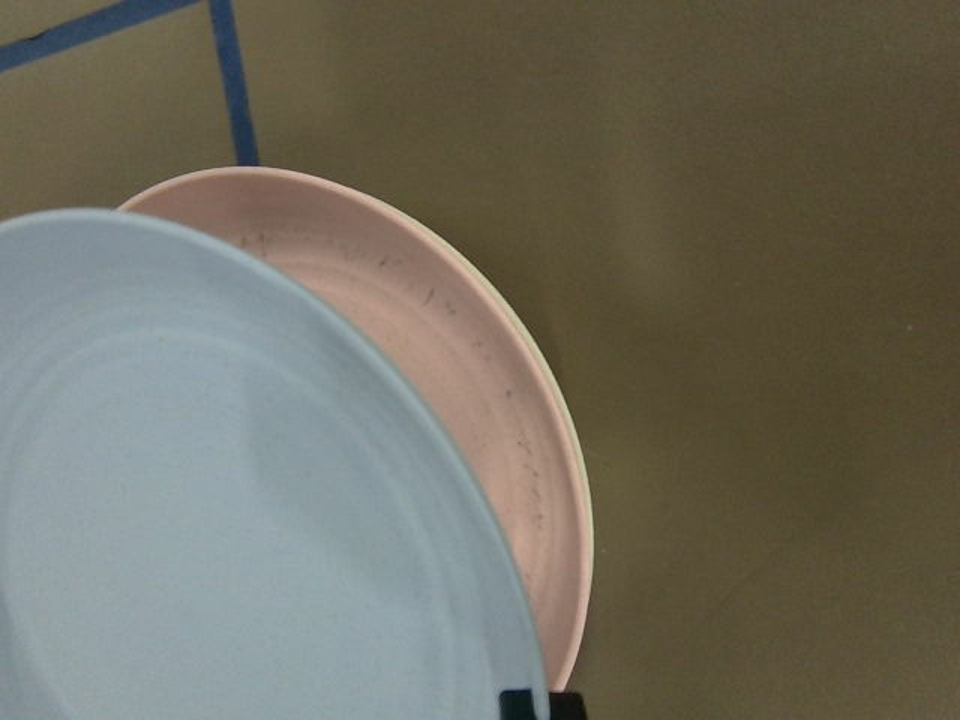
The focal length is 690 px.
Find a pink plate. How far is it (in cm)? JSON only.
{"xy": [348, 246], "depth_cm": 22.3}
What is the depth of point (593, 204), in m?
0.218
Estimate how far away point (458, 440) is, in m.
0.230
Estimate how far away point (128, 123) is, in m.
0.273
